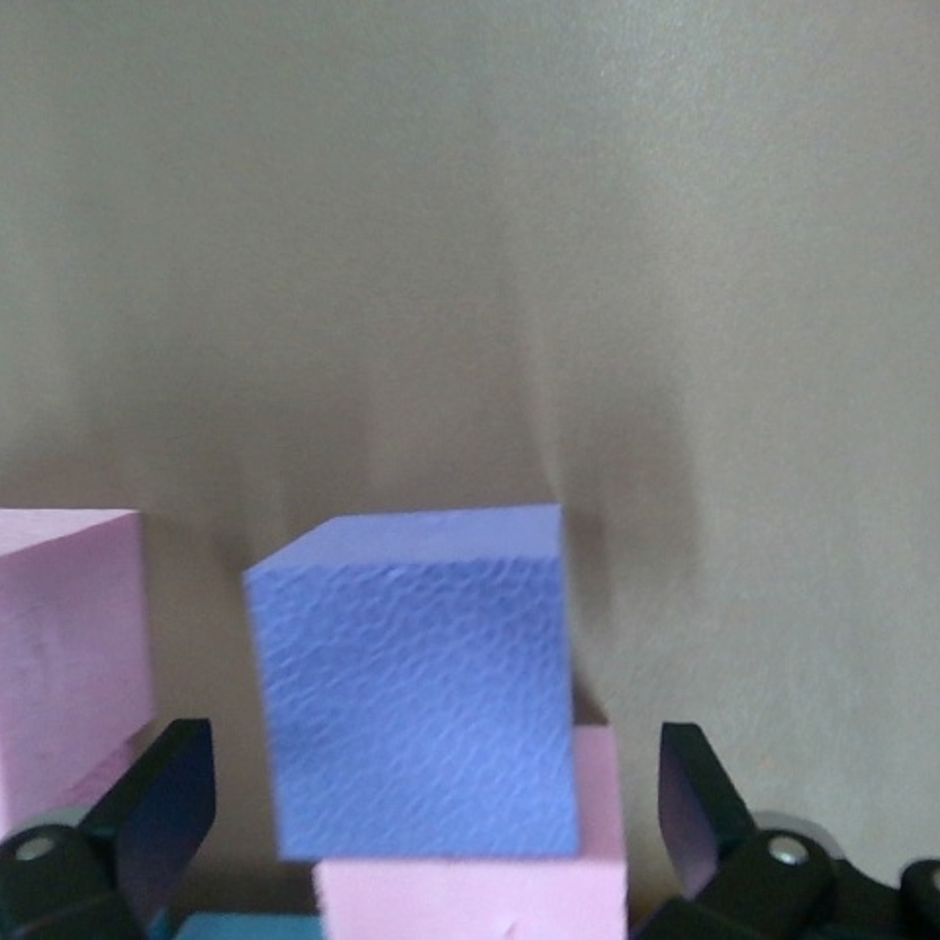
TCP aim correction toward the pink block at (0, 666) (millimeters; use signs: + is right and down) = [-92, -23]
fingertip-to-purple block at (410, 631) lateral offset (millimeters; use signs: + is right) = -3
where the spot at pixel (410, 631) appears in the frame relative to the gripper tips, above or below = above
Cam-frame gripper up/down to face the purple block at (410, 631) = up
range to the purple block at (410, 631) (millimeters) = 140
